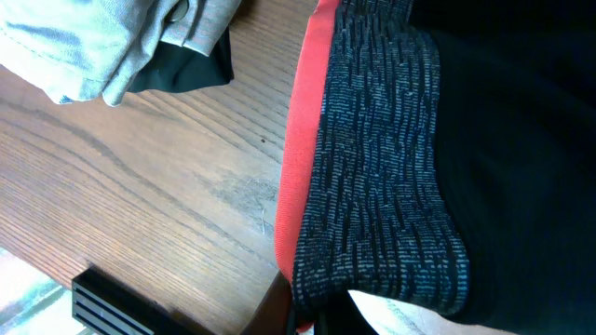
The range from the camera to the spot at pixel (162, 58) is 17.1 cm.
The range from the camera to the spot at pixel (231, 48) is 18.7 cm.
The range from the camera to the spot at pixel (19, 211) is 33.2 cm.
The range from the camera to the spot at pixel (551, 31) is 13.8 cm.
The range from the camera to the spot at pixel (166, 192) is 24.7 cm.
The range from the camera to the spot at pixel (106, 98) is 15.3 cm.
The range from the camera to the spot at pixel (249, 40) is 18.2 cm.
